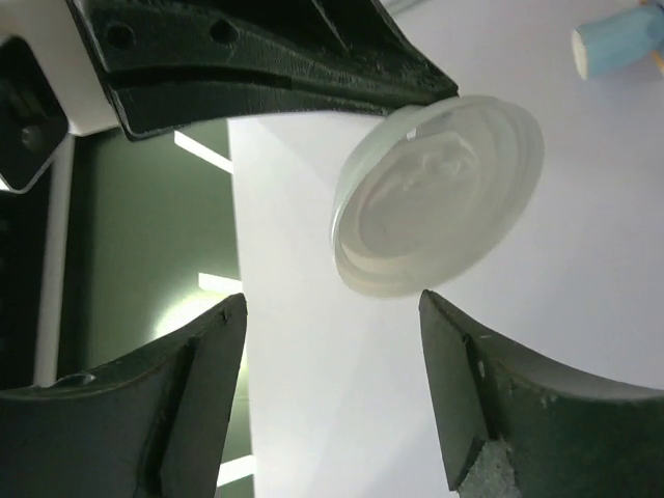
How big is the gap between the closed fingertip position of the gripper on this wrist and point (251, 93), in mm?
82

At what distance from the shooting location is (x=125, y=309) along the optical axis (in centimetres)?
217.1

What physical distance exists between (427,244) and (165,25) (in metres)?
0.130

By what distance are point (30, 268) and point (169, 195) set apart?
1.216 meters

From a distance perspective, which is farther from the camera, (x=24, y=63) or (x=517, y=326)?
(x=517, y=326)

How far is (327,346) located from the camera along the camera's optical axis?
2.677ft

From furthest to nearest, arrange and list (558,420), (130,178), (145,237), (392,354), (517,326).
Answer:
(130,178)
(145,237)
(392,354)
(517,326)
(558,420)

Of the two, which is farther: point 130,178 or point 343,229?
point 130,178

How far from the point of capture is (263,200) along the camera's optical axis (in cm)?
94.2

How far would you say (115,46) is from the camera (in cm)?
13.1

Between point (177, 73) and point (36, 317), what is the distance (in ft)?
10.184

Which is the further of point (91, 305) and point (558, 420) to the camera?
point (91, 305)

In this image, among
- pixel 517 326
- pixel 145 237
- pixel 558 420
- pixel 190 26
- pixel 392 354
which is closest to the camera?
pixel 558 420

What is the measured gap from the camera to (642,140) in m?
0.670

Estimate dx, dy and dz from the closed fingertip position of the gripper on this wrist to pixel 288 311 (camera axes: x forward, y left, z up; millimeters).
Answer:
(719, 103, -112)

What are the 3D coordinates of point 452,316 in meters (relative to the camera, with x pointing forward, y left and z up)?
(0.117, -0.033, -0.019)

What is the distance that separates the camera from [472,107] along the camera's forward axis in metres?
0.130

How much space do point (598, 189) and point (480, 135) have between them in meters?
0.669

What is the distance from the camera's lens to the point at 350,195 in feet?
0.465

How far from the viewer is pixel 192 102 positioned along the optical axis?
152mm

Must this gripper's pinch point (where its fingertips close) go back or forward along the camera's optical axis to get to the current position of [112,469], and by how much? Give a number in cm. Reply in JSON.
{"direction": "back", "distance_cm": 8.3}

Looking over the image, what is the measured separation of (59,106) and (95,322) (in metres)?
2.501

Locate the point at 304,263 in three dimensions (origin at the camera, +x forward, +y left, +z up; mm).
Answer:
(865, 71, -26)

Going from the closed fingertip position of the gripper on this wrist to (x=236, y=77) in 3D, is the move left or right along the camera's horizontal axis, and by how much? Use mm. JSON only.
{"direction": "left", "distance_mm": 35}

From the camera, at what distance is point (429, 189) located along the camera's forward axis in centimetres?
16.4

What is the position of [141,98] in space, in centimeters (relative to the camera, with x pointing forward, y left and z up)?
(14.8, 7.2, 5.6)

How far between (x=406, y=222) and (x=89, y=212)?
9.182 ft
